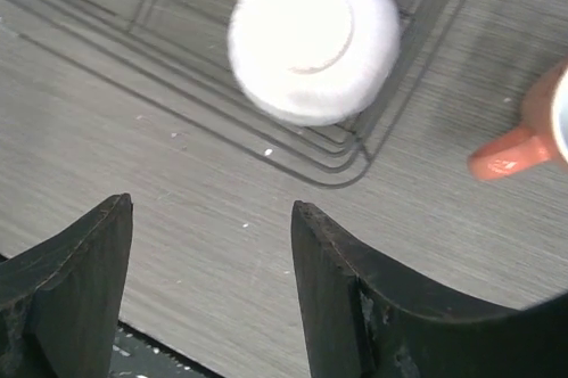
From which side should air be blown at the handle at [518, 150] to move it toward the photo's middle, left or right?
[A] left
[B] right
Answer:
B
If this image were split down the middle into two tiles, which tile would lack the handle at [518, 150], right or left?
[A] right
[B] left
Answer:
B
